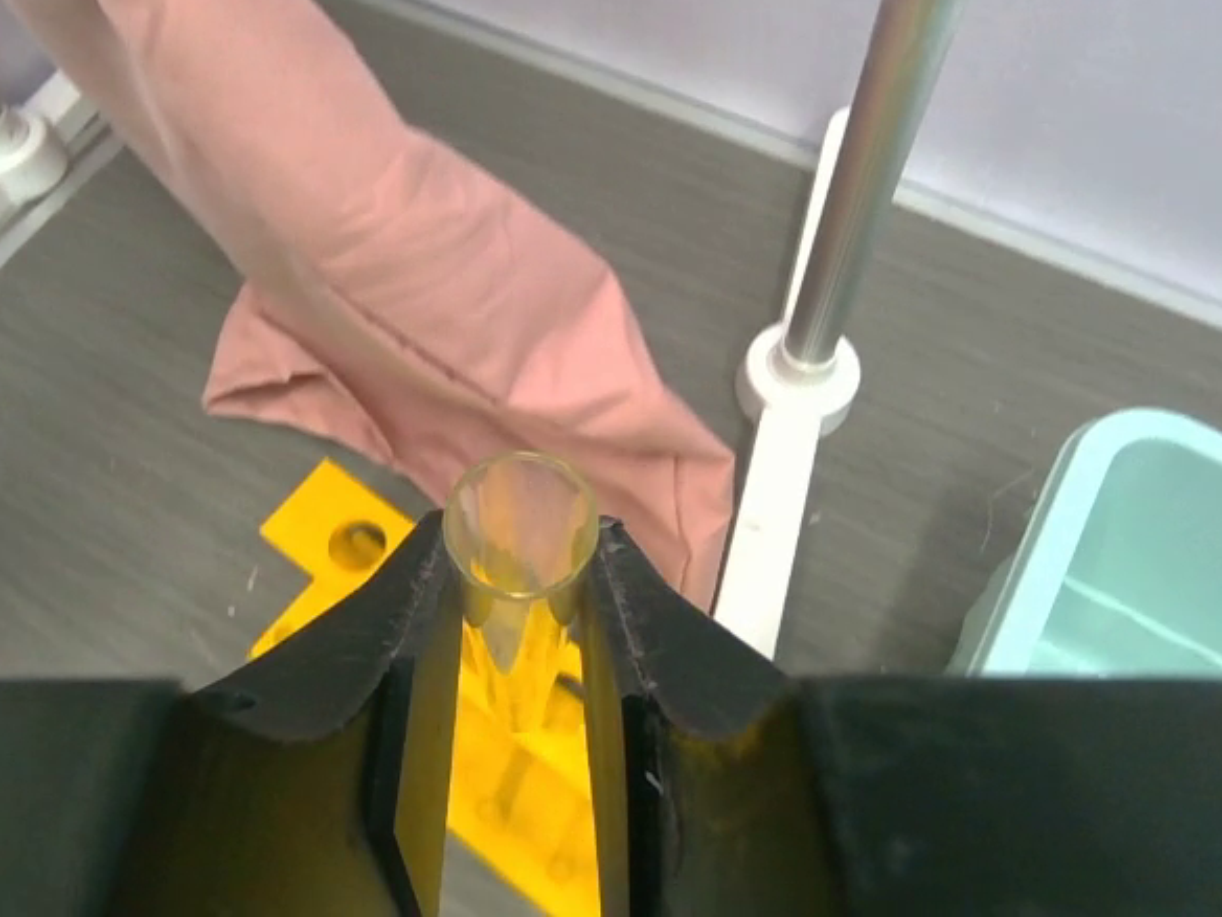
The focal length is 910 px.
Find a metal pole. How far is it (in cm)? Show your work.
Position in the image: (863, 195)
Edge pixels: (846, 126), (909, 148)
Size in pixels = √((909 - 846)² + (148 - 126)²) = 67 px
Real size ≈ 2.3 cm
Depth = focal length · real size / size in pixels = 910 · 2.3 / 67 = 31.2 cm
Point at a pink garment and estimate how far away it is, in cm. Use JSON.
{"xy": [432, 340], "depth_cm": 27.9}
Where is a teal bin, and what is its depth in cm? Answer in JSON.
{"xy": [1202, 566], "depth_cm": 33.4}
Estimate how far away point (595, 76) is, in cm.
58.3
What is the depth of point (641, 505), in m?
0.387
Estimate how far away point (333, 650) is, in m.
0.088
